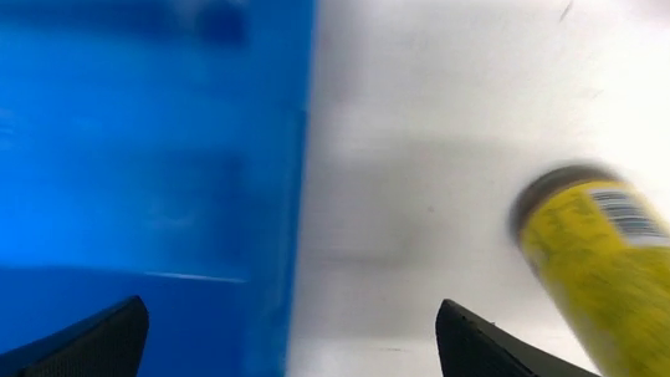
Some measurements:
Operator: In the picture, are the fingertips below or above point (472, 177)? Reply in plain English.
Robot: The fingertips appear below point (472, 177) in the picture.
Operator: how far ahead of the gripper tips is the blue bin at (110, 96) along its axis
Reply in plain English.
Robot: 6.8 cm more.
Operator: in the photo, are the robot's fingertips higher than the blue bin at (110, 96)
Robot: No.
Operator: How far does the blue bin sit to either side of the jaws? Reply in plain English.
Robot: 6.5 cm to the left or so.
